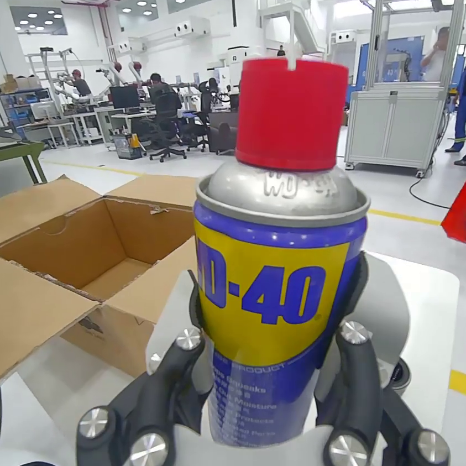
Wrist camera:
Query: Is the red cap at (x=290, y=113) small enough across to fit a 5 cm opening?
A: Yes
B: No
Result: A
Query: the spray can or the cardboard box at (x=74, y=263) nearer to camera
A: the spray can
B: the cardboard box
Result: A
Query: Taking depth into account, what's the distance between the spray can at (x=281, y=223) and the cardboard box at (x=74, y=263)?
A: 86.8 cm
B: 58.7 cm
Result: B
